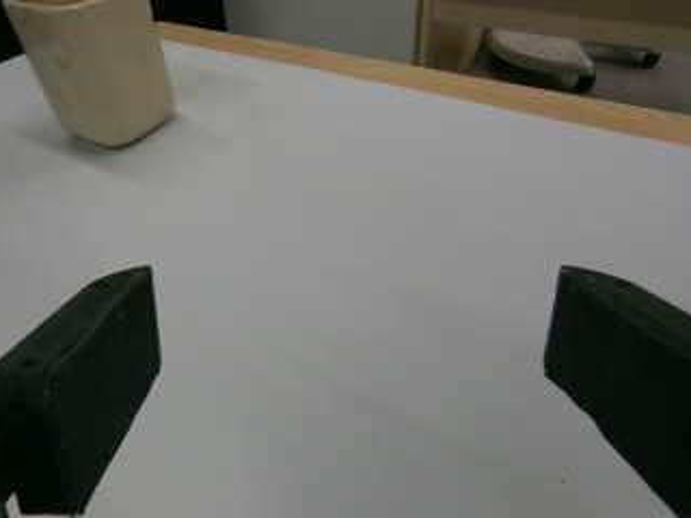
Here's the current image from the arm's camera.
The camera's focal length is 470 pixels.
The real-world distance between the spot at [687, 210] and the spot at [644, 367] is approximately 27.3 centimeters.
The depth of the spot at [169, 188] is 32.5 centimeters.
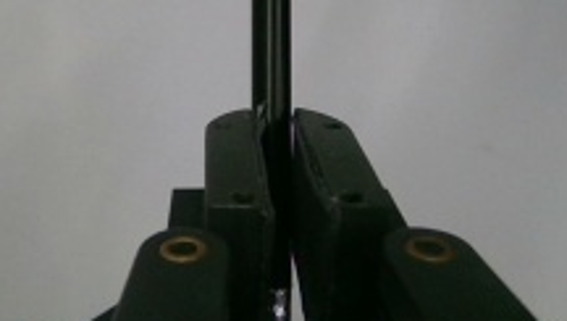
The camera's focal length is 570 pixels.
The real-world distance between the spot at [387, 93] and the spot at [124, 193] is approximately 10.3 centimeters.
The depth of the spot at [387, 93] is 21.8 centimeters.
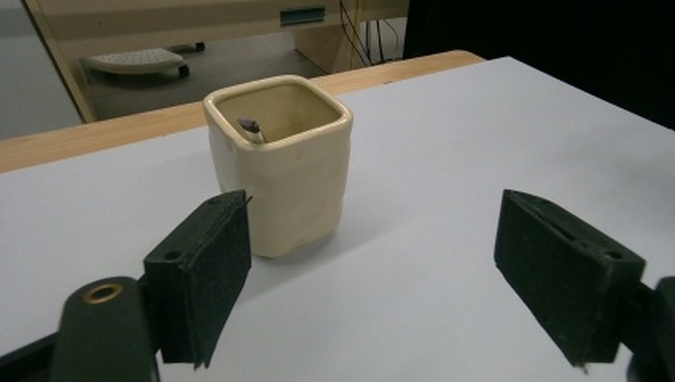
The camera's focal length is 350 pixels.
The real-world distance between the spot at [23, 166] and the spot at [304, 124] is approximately 30.2 centimeters.
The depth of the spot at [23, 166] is 34.8 centimeters.
